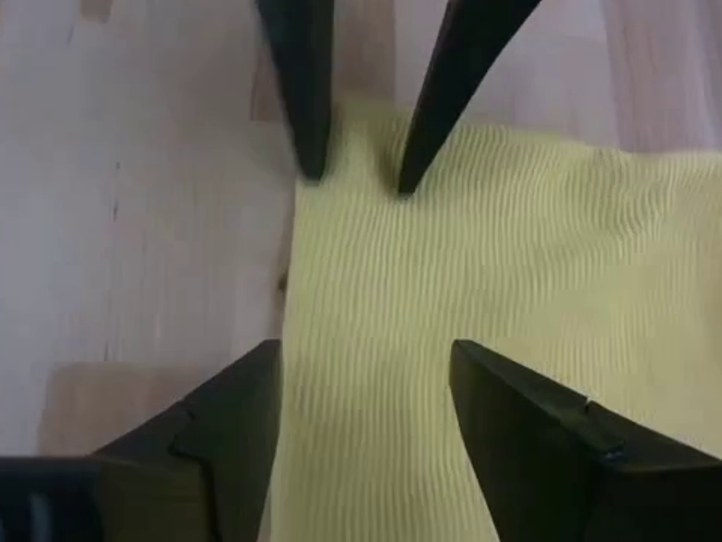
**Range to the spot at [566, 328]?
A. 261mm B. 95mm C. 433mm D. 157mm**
D

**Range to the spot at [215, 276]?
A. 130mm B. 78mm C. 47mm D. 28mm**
A

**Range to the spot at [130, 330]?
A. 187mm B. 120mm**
B

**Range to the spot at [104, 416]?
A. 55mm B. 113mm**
B

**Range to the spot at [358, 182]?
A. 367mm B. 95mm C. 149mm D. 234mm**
C

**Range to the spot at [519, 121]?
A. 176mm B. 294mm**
A

